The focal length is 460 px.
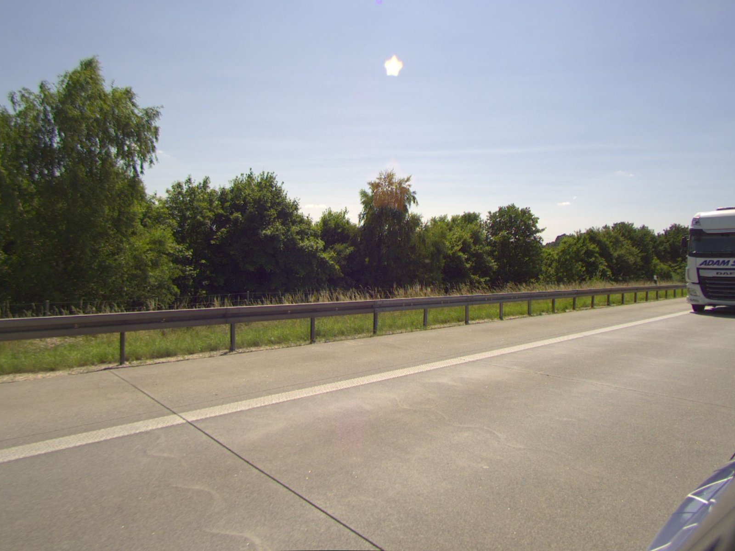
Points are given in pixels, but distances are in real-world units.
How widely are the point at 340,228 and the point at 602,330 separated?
2820 cm

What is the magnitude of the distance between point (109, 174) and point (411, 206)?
2339 centimetres

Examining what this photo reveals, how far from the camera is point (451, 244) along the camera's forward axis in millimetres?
46759

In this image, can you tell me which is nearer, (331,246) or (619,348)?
(619,348)

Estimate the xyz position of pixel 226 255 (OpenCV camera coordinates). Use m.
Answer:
(-9.89, -1.34, 31.26)

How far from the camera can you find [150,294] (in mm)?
21654

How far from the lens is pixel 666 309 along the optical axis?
753 inches

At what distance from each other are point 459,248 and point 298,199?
20.8 metres

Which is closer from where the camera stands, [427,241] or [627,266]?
[427,241]

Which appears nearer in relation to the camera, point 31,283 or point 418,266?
point 31,283

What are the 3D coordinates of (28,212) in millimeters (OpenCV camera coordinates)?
(-16167, -2878, 20635)

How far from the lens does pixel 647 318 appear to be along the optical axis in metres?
15.2

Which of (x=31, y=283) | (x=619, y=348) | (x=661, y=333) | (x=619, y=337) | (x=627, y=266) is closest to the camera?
(x=619, y=348)

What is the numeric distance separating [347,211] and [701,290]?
2710cm

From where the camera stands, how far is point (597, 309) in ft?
61.5

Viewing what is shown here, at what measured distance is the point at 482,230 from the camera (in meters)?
57.0

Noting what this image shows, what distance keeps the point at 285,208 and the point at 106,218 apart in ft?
48.2

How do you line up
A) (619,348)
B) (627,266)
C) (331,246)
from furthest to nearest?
1. (627,266)
2. (331,246)
3. (619,348)

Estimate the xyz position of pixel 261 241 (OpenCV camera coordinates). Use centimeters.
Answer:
(-735, -224, 3096)

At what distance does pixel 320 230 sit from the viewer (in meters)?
38.9

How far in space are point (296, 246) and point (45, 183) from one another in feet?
52.6

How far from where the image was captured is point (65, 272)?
1974 cm

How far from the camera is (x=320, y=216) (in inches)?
1575
